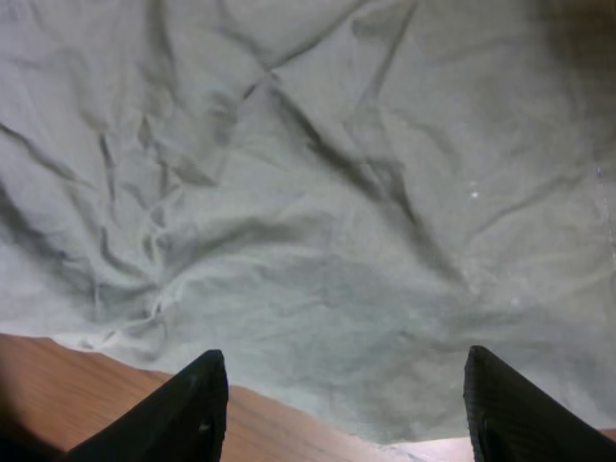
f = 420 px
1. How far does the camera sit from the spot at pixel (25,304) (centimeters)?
Somewhere near 34.5 centimeters.
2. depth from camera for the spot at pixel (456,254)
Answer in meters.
Roughly 0.199 meters.
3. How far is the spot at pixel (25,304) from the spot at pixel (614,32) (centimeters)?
I get 41.5 centimeters.
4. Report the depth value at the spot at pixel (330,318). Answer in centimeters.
Depth: 24.1 centimeters.
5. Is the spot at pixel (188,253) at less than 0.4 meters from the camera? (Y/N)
Y
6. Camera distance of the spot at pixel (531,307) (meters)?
Close to 0.189 meters.
